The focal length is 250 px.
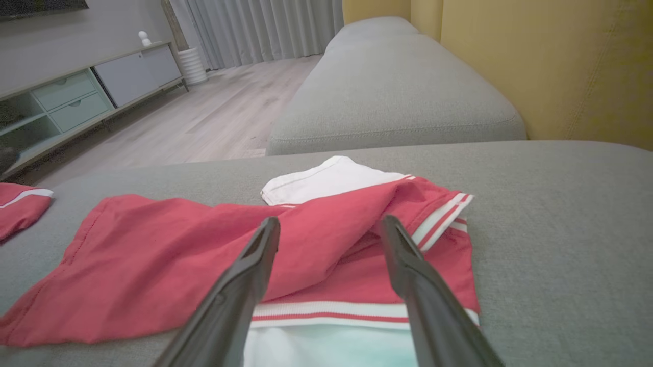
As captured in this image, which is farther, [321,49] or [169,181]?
[321,49]

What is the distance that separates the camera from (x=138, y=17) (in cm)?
241.5

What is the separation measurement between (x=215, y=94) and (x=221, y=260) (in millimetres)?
2651

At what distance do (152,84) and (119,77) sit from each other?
1.078 feet

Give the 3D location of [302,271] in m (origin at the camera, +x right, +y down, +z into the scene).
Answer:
(-0.017, 0.048, 0.177)

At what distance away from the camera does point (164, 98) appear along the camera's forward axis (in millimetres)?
2652

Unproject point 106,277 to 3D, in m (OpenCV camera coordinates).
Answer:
(-0.203, 0.067, 0.225)

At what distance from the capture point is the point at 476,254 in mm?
199

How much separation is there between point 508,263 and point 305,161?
0.276 meters

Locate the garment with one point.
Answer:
(153, 255)

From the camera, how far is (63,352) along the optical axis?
18.9cm

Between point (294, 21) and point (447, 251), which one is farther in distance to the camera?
point (294, 21)

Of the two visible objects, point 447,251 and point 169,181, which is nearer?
point 447,251

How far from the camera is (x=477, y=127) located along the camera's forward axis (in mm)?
476

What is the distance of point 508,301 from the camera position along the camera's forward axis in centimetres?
16.8

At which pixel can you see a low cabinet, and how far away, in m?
(77, 97), 1.650 m

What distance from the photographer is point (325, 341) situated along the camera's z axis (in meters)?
0.162

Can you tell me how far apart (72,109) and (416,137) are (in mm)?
2276

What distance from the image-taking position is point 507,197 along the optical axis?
0.804 ft
